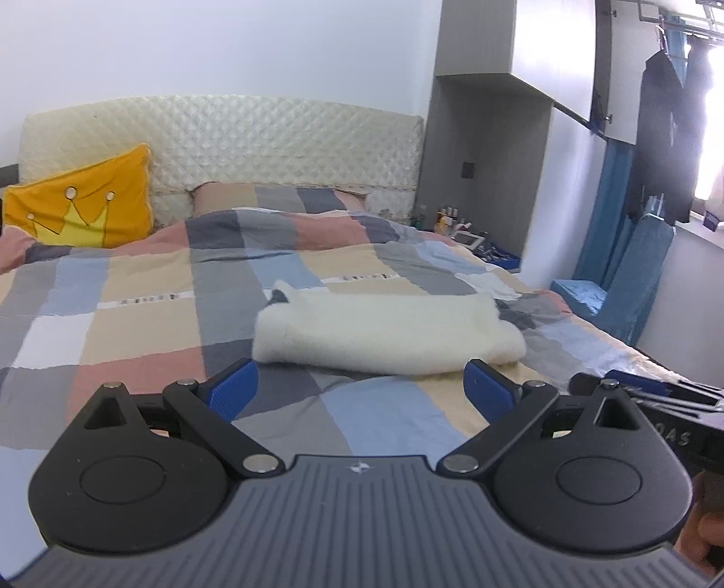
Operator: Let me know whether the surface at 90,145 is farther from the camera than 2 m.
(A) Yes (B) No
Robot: (B)
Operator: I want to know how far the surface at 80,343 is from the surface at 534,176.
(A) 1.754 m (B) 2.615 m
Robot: (A)
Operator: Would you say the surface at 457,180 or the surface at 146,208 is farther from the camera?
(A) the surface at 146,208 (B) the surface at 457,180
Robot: (B)
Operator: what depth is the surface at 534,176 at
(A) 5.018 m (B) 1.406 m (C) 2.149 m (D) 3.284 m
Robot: (B)
